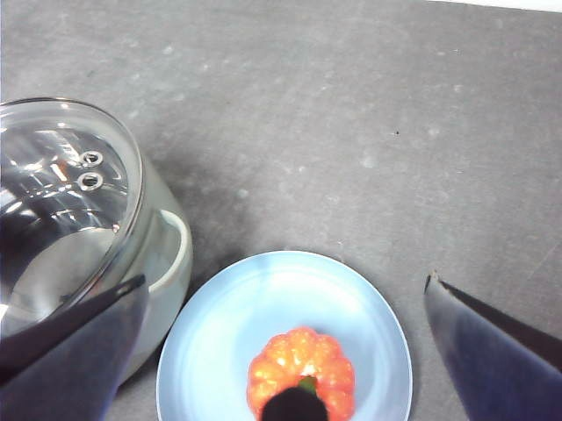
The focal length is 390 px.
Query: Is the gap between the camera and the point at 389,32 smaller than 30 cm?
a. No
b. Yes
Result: a
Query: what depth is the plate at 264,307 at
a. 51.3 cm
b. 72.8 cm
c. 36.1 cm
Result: c
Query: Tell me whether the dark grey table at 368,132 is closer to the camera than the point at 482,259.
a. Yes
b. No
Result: b
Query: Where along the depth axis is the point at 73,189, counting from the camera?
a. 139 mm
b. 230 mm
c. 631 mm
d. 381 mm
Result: d
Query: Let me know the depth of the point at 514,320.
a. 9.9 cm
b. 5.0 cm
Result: a
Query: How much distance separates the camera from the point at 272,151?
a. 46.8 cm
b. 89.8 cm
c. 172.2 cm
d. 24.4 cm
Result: a
